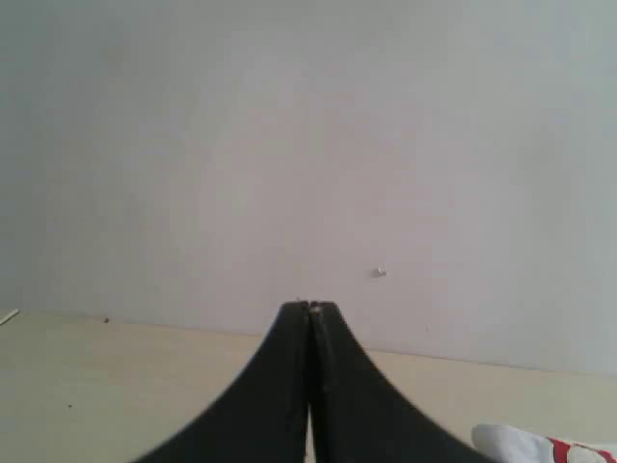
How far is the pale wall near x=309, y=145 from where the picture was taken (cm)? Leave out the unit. 65.0
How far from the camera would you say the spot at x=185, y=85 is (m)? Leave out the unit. 0.617
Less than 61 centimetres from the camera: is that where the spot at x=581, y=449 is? yep
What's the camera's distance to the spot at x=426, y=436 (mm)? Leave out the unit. 64
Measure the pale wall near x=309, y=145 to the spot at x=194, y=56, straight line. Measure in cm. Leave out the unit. 18.7
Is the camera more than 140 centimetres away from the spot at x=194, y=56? nope
